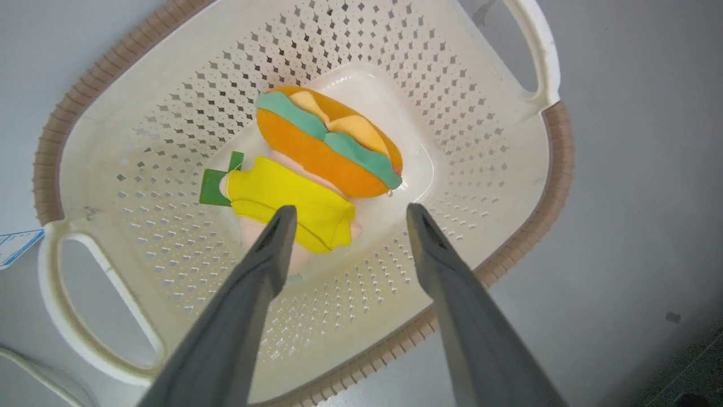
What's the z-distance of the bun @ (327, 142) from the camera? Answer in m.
0.217
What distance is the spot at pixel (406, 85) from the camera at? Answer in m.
0.277
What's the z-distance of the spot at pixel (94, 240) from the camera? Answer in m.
0.177
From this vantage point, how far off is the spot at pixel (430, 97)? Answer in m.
0.261
